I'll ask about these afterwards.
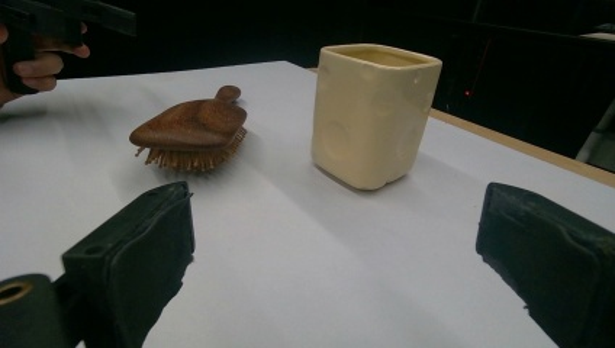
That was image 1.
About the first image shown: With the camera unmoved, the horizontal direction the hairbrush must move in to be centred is right.
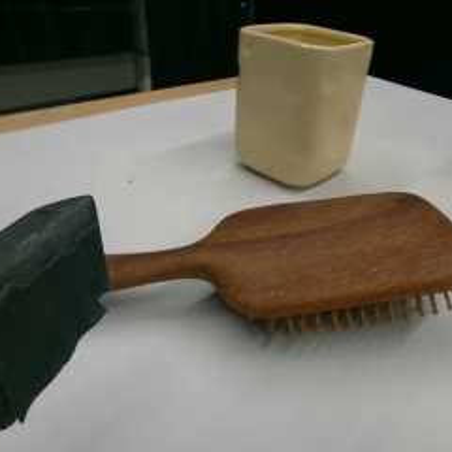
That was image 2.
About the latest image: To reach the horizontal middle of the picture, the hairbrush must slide left.
